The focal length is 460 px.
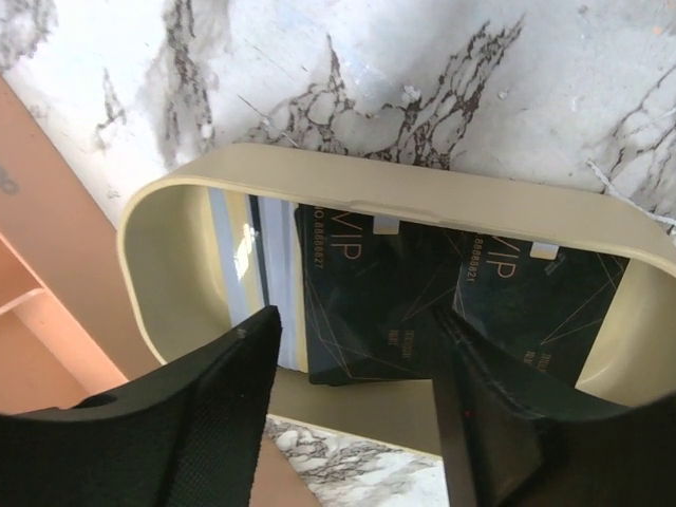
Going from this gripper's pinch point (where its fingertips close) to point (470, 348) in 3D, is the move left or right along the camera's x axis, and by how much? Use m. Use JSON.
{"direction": "right", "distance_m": 0.025}

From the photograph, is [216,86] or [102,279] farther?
[102,279]

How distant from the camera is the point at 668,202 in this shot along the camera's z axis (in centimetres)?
13.8

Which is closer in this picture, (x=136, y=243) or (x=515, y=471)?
(x=515, y=471)

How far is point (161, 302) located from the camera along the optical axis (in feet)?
0.607

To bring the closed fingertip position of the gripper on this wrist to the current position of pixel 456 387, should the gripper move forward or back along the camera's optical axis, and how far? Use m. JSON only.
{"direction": "back", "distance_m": 0.045}

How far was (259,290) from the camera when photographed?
18.4 centimetres

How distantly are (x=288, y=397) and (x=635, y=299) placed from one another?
0.138 meters

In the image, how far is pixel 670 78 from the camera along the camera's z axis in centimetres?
12.2

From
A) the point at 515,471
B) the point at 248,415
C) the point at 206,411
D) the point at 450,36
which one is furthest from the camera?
the point at 450,36

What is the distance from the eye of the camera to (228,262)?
7.56 inches

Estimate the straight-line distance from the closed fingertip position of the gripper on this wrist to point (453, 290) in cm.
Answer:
3.7

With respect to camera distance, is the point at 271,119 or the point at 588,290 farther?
the point at 271,119

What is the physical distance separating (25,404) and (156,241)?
0.124 m

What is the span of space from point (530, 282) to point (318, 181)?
78 mm

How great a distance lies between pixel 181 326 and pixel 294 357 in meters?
0.049

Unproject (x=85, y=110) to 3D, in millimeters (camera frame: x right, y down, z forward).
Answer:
(-101, -57, 191)

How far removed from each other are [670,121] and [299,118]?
0.387 ft

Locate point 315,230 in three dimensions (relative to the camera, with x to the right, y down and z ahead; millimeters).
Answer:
(-7, -8, 154)

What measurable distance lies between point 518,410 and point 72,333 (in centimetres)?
22.7

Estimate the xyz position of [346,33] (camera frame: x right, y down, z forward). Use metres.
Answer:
(0.003, -0.069, 0.145)

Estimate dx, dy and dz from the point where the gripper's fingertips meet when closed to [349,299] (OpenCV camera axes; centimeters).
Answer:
(-0.1, -0.4, 1.8)

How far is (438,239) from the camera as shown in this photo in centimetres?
14.8

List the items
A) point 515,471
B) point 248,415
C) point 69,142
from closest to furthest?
point 515,471 → point 248,415 → point 69,142

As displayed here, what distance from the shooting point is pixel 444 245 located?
0.148 metres

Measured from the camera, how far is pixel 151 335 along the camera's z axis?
0.182 meters

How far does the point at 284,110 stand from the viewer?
16.4 cm
